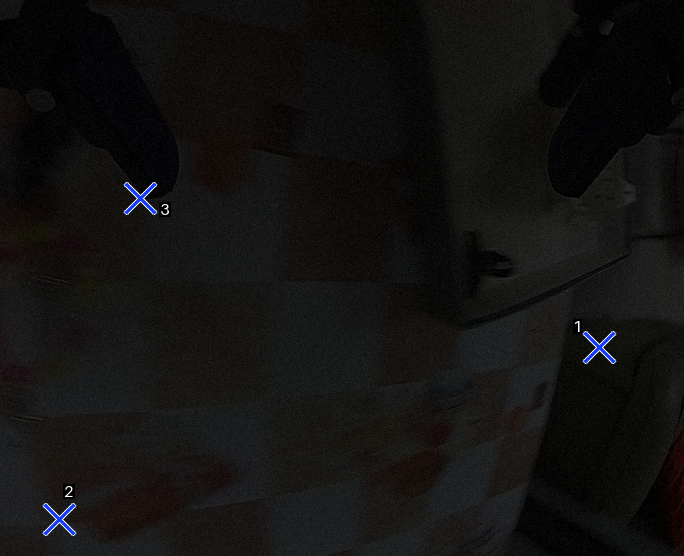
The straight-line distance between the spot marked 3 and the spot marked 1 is 43.0 in.
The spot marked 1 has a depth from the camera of 37.9 in.
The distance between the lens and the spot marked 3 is 7.0 in.
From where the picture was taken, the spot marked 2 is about 6.8 in away.
